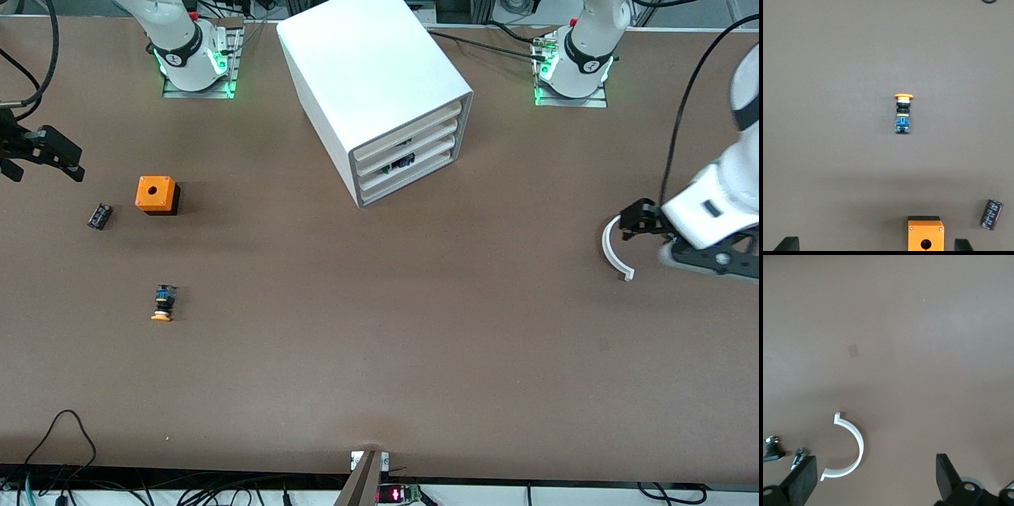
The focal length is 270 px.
**Is the cube at (925, 240) left or right of the gripper, and by how much?
A) 7.3 cm left
B) 7.3 cm right**
B

**How far should I advance the hand so its fingertips are level with the cube at (925, 240)?
A) 3.8 cm
B) 17.1 cm
C) 8.1 cm
D) 36.1 cm**
D

